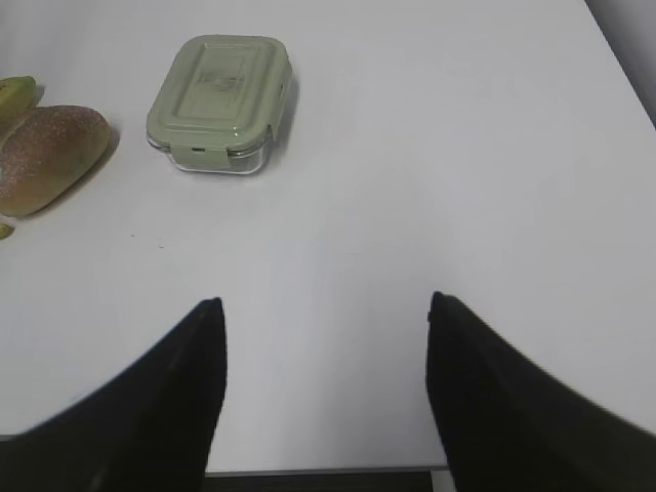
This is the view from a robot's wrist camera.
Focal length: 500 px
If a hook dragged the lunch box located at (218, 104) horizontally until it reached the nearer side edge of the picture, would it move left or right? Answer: left
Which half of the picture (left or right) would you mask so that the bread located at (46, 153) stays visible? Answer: right
